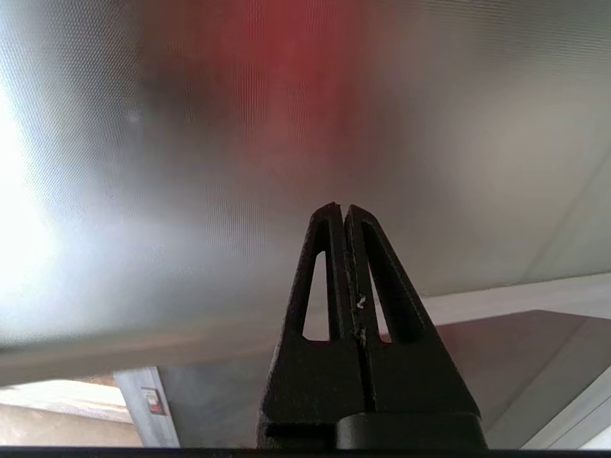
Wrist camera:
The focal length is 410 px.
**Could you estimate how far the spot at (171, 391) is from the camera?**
61.6 cm

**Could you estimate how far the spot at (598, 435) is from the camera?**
56.5 cm

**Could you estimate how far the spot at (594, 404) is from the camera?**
52.8 cm

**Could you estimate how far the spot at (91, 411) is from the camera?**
111.6 cm

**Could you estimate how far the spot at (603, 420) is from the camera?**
54.5 cm

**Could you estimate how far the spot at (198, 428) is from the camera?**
69.6 cm

